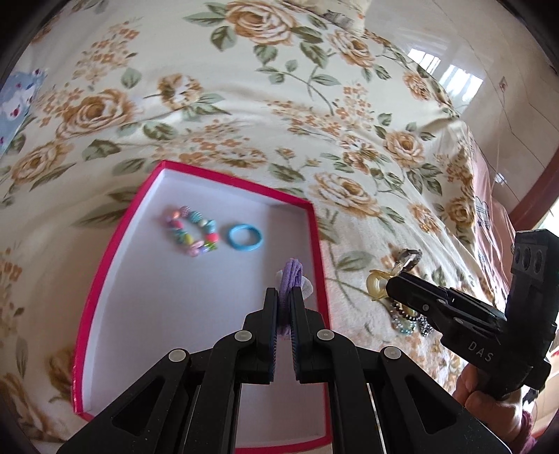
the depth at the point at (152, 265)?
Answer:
7.1 in.
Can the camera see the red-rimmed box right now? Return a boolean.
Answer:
True
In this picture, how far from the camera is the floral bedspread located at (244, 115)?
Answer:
16.3 in.
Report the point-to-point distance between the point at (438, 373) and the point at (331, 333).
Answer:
11.4 in.
